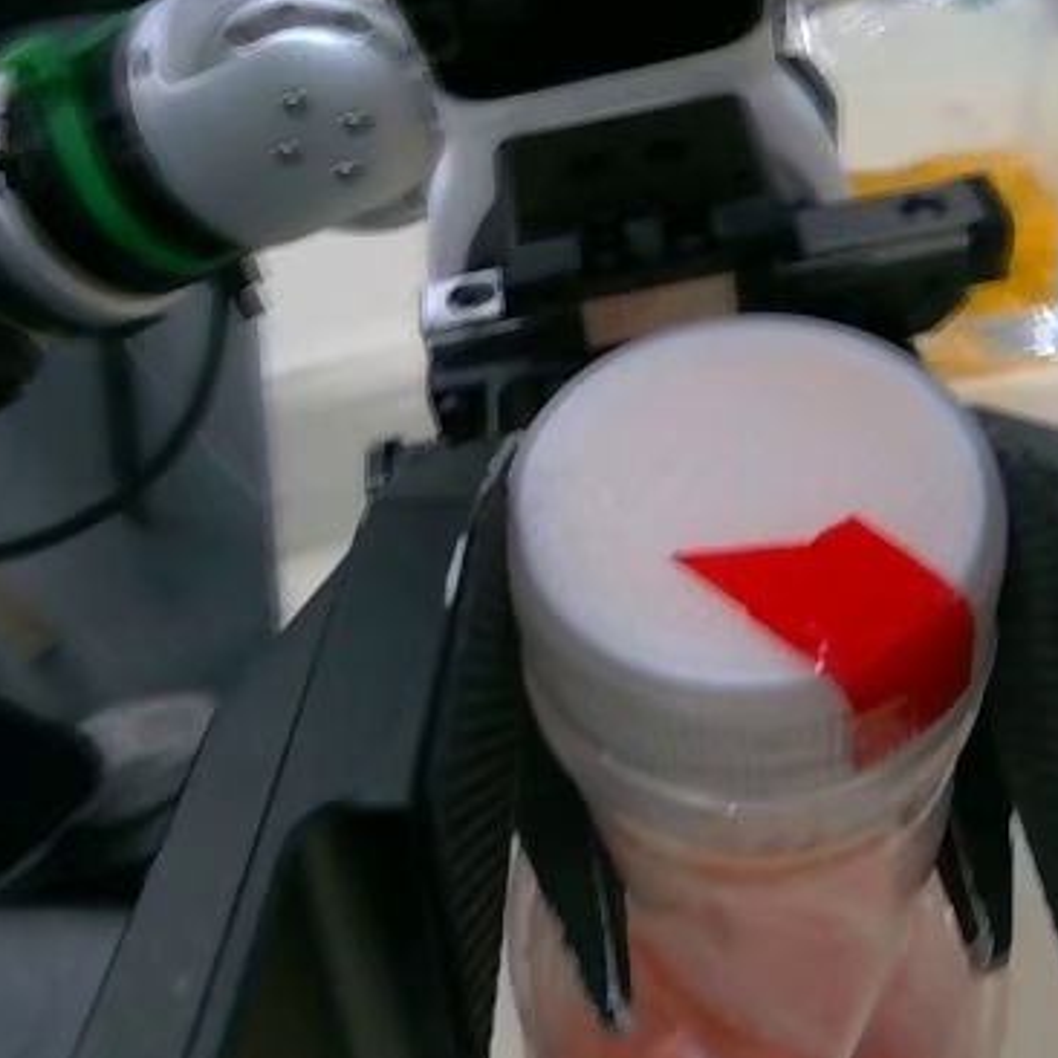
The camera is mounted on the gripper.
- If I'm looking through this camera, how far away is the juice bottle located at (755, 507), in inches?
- Approximately 3.2 inches.
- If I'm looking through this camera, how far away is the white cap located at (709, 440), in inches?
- Approximately 3.5 inches.
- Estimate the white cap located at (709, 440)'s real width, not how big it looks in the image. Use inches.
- Approximately 1.3 inches.
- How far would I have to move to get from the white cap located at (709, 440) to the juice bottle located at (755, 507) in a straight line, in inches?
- Approximately 0.3 inches.
